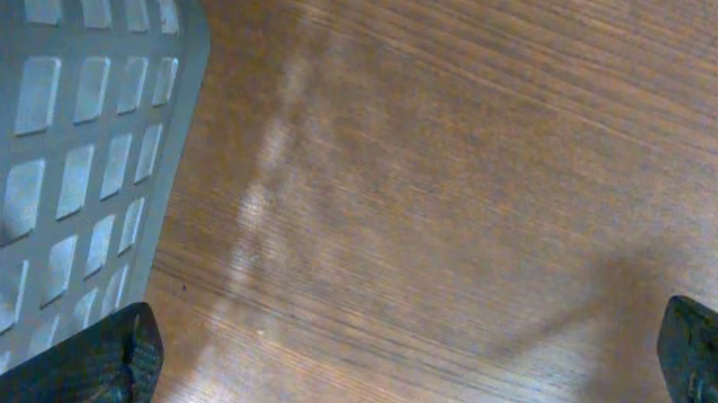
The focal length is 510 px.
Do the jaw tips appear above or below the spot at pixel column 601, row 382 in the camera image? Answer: Above
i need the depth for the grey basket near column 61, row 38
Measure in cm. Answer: About 15.4 cm
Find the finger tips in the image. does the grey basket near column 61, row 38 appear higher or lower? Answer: Higher
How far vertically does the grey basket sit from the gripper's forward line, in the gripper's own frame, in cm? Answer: Up: 3.5 cm
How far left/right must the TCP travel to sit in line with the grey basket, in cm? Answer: Left: 10.7 cm
